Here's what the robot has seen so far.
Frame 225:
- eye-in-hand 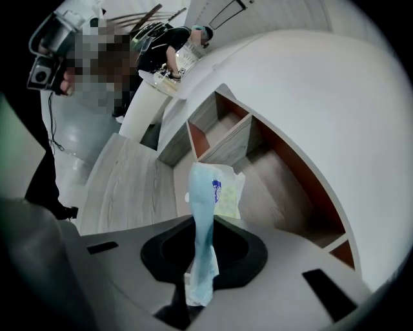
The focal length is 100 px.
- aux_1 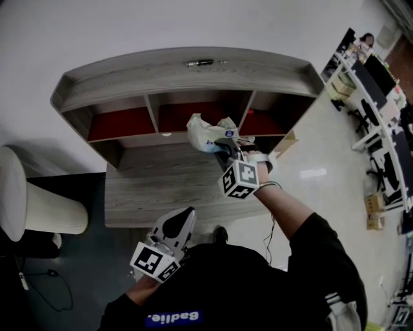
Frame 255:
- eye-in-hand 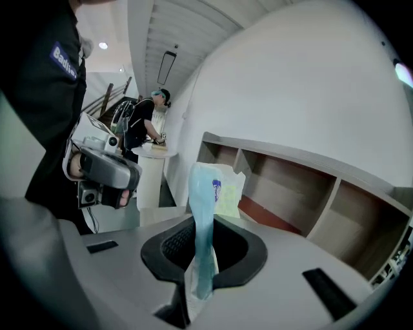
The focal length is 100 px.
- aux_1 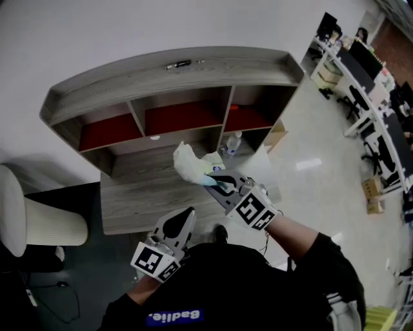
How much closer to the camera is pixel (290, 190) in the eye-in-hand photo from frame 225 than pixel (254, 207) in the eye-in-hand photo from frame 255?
0.133 meters.
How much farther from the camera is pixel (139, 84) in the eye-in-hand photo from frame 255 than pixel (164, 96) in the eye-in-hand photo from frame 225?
1.003 meters.
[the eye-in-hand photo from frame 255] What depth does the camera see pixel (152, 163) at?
0.837 meters.
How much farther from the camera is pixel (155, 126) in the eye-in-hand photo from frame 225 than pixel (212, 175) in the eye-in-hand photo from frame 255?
1.148 meters.
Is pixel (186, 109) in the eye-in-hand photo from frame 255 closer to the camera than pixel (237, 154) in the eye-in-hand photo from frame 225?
No.
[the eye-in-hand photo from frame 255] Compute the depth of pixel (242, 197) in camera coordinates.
0.392 meters.
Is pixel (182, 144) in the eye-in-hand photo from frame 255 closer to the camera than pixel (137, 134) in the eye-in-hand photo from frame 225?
No.
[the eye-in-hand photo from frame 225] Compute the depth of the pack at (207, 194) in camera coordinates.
0.097 meters.
